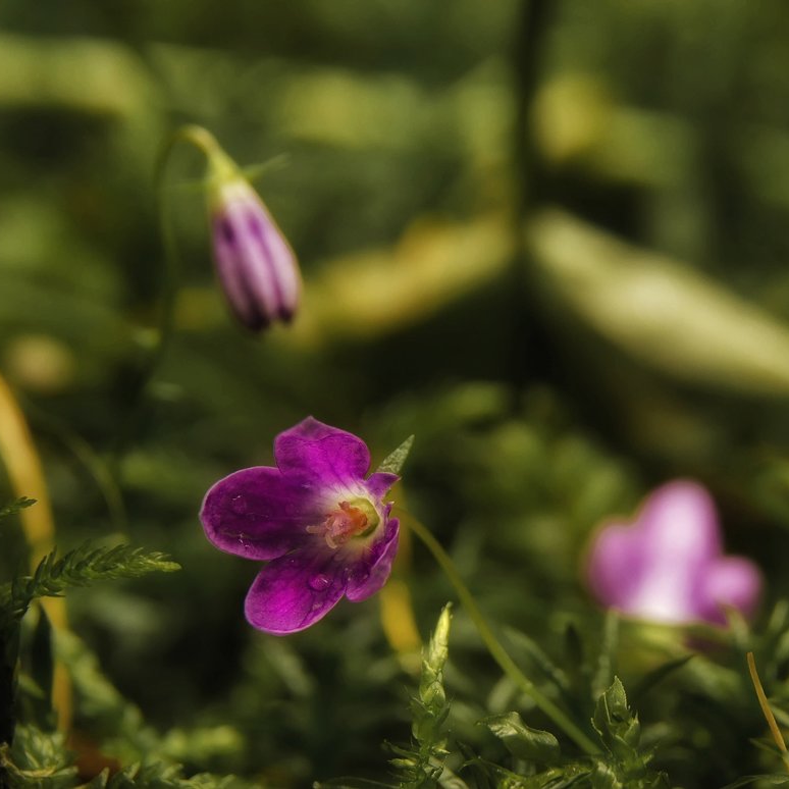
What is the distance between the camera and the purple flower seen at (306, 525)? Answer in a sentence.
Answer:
The depth is 11.2cm.
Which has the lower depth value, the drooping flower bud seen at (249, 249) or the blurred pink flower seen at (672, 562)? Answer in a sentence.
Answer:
The drooping flower bud sits closer.
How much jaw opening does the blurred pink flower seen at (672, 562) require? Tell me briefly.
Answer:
Probably around 1.5cm.
